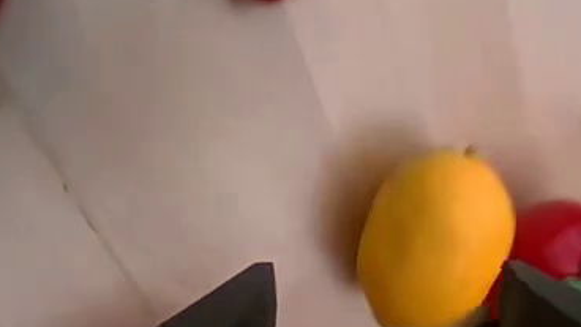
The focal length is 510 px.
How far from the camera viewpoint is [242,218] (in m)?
0.212

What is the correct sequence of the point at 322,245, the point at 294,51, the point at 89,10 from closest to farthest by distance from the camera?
the point at 89,10, the point at 294,51, the point at 322,245

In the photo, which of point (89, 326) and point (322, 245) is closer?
point (89, 326)

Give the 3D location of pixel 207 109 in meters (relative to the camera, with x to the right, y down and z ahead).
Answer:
(-0.030, -0.020, 0.198)

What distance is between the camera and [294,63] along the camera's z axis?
203mm

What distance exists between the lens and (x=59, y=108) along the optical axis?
0.183 meters

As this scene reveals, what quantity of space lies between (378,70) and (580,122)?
12.0cm

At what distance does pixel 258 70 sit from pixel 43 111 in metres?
0.075

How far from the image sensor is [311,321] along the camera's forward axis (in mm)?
233

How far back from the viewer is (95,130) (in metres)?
0.188

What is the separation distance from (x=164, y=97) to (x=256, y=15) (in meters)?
0.045

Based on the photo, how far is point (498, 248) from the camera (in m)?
0.192

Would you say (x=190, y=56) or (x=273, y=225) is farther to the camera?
(x=273, y=225)

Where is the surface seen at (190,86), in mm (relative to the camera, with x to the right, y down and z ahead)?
(-36, -28, 194)

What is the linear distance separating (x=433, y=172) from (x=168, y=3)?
0.368ft

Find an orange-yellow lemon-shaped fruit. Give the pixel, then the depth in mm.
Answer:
(433, 237), 184 mm

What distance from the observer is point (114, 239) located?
0.651 ft

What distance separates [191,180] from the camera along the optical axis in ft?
0.663

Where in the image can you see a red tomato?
[572, 245]
